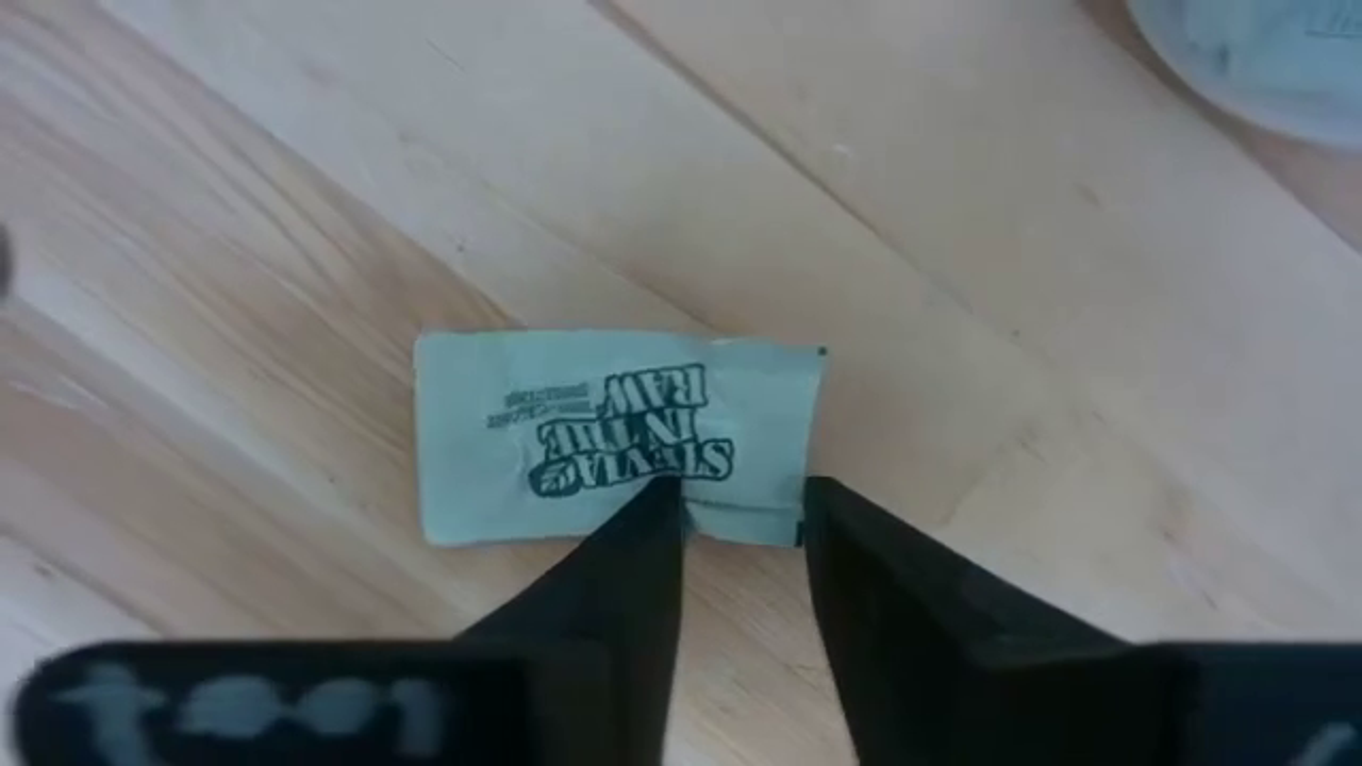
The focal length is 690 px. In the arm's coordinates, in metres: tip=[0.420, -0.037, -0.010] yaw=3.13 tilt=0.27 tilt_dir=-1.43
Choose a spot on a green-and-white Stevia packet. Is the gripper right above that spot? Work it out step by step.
Green-and-white Stevia packet: pixel (575, 413)
Where the gripper would land: (749, 509)
Error right in the image ≈ -0.025 m
Error up in the image ≈ 0.017 m
Image right, in the arm's axes = (cos(yaw), sin(yaw)) = (cos(3.13), sin(3.13)) = (-1.000, 0.012)
Image up, in the arm's axes = (-sin(yaw), cos(yaw)) = (-0.012, -1.000)
Move = error right × image right + error up × image up = -0.025 × (-1.000, 0.012) + 0.017 × (-0.012, -1.000) = (0.025, -0.017) m
Goal = tip + move = (0.420, -0.037) + (0.025, -0.017) = (0.445, -0.054) m
Length of the move = √(0.025² + (-0.017)²) = 0.030 m
Lined up (within 0.02 m)? 0.030 ≥ 0.02, so no
